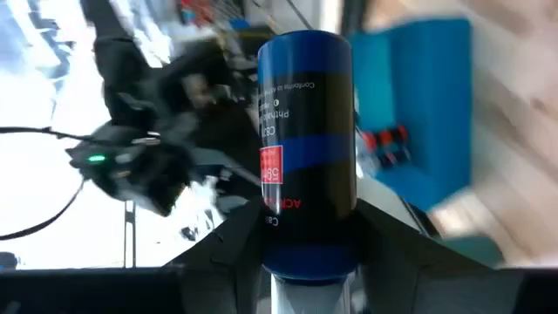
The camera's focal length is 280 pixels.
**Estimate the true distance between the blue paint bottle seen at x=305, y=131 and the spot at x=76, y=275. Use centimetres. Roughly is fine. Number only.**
7

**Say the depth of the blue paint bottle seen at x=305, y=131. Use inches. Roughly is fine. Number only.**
3

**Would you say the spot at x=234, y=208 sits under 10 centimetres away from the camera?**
no

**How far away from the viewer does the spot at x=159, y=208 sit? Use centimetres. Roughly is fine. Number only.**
24

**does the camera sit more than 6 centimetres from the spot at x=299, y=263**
yes

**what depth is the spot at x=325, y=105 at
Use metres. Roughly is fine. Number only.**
0.09

